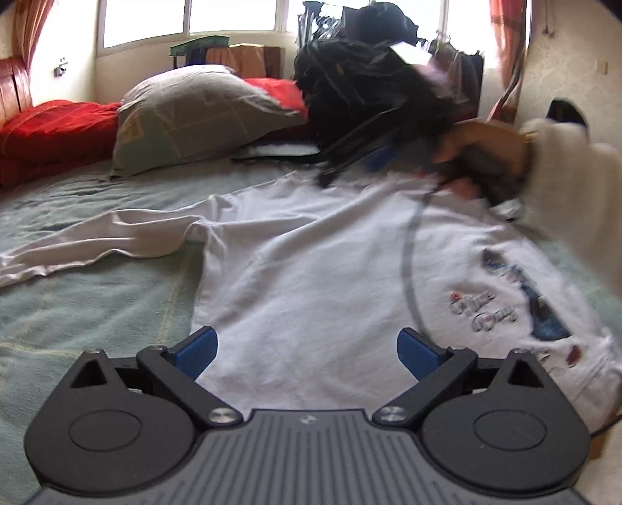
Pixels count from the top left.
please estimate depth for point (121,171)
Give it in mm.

498

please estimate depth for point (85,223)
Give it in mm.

297

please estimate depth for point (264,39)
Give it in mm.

1827

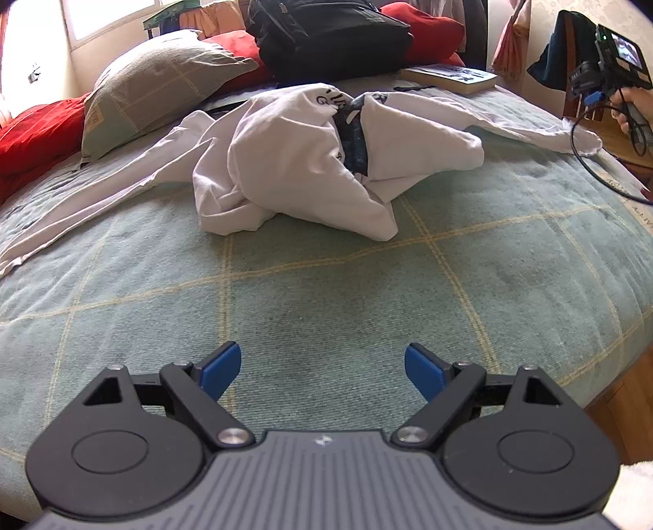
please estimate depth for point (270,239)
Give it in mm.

240

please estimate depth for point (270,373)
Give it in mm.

165

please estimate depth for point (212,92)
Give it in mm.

561

